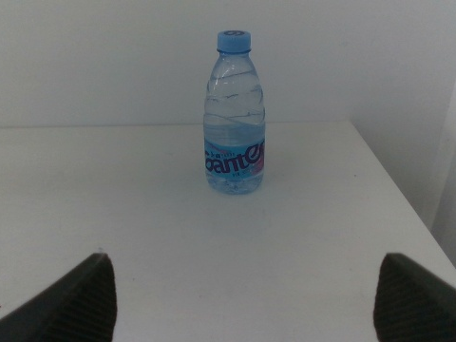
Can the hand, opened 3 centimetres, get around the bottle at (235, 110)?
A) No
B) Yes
A)
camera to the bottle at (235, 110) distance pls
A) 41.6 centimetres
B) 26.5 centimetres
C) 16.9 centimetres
A)
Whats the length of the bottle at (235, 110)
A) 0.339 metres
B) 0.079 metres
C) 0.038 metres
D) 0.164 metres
D)
